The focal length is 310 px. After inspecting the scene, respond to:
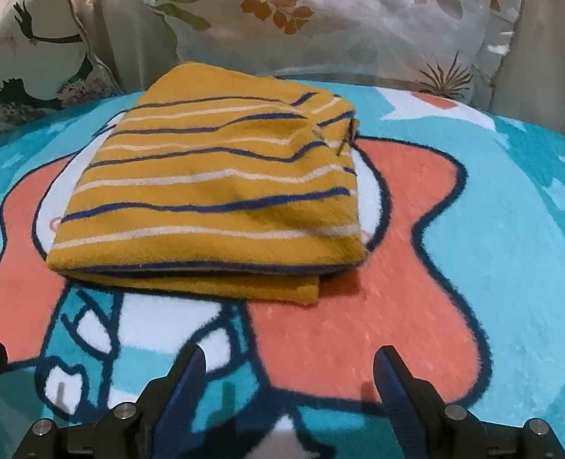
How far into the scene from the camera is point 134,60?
418 mm

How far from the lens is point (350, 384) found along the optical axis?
0.149 m

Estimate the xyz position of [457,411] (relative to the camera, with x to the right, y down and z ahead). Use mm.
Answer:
(48, 48, 64)

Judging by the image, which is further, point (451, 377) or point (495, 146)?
point (495, 146)

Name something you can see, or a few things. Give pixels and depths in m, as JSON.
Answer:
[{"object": "blanket", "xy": [546, 274], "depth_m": 0.178}]

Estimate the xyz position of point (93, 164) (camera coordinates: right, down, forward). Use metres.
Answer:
(-0.146, -0.054, 0.204)

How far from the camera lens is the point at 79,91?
392mm

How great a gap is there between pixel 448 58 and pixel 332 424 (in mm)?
410

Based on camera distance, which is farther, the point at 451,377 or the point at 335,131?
the point at 335,131

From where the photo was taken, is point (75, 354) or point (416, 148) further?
point (416, 148)

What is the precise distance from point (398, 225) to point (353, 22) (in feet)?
0.828

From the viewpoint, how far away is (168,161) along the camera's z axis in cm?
19.4

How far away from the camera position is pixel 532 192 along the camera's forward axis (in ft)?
0.770

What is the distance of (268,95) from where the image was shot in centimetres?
25.0

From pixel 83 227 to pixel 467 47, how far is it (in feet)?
1.480

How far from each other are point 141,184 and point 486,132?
0.359 m

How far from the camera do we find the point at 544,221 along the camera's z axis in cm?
21.1

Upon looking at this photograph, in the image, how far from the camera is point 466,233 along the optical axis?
20.8cm
